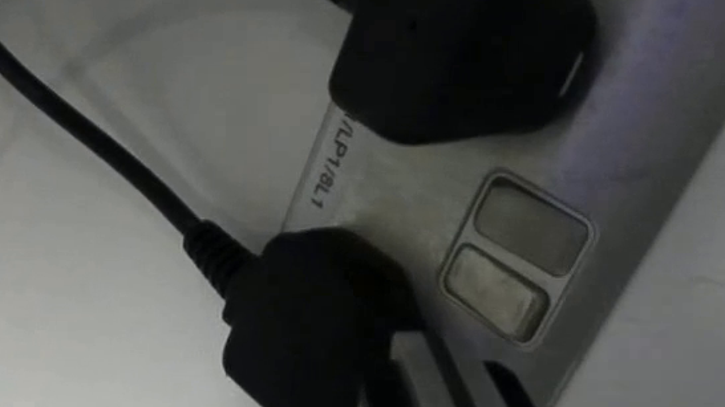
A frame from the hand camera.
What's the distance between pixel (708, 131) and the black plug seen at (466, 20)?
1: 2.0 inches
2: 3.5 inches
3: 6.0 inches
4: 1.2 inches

1

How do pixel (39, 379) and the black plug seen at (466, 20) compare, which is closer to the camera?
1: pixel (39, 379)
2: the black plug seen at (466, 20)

2

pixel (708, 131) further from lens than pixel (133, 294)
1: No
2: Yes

1

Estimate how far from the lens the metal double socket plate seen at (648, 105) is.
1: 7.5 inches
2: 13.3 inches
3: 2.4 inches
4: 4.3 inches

1

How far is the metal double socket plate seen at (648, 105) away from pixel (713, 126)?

0.5 inches.

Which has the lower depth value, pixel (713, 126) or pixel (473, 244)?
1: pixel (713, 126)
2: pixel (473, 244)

1

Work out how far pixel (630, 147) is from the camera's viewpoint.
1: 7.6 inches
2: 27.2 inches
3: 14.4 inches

1

